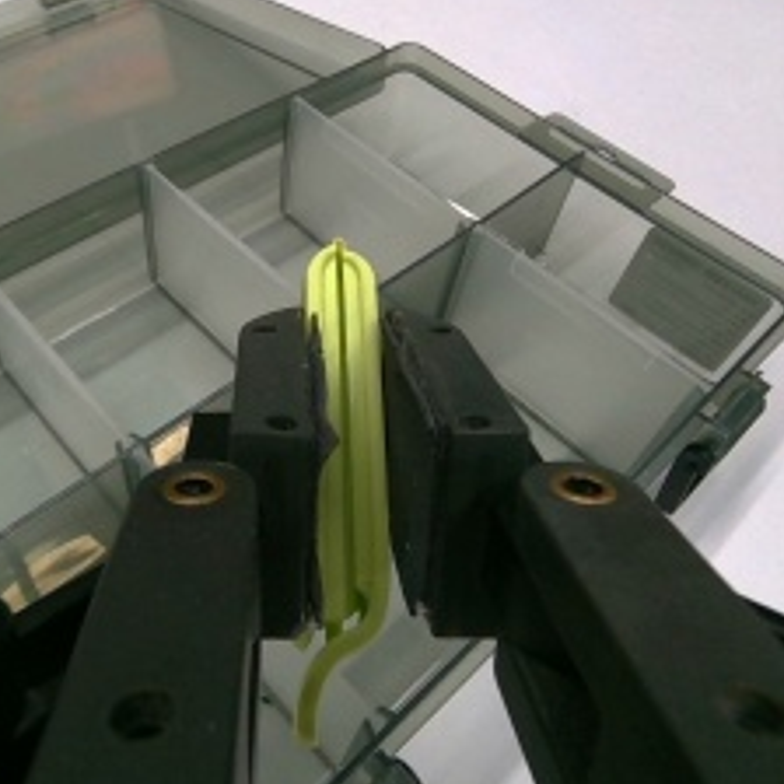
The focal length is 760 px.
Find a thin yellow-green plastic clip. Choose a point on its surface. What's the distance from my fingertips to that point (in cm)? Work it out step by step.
Where the fingertips would meet: pixel (358, 425), depth ~ 11.4 cm
Thin yellow-green plastic clip: pixel (341, 313), depth ~ 9.9 cm
Ahead = object depth - fingertip depth = 9.9 - 11.4 = -1.5 cm
Right of the fingertips ~ -0.3 cm
Down from the fingertips ~ -1.5 cm
Straight-line distance = sqrt(ahead**2 + right**2 + down**2) = sqrt((-1.5)**2 + (-0.3)**2 + (-1.5)**2) = 2.1 cm
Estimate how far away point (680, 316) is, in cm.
20.2
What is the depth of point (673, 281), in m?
0.199
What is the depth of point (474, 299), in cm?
19.2
